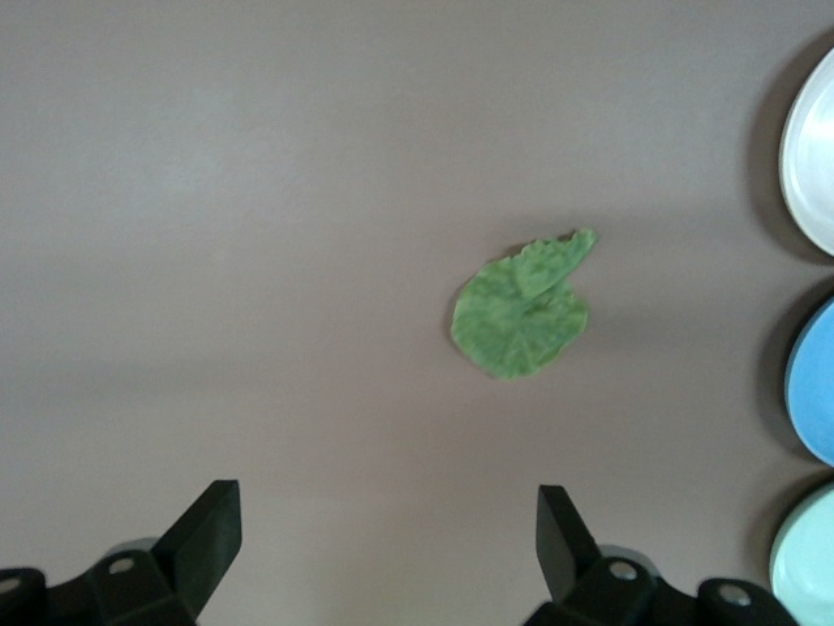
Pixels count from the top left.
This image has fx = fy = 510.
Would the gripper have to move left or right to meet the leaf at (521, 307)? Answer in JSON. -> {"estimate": "right"}
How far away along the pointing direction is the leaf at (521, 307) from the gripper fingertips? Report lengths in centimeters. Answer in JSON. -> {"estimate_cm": 27.1}
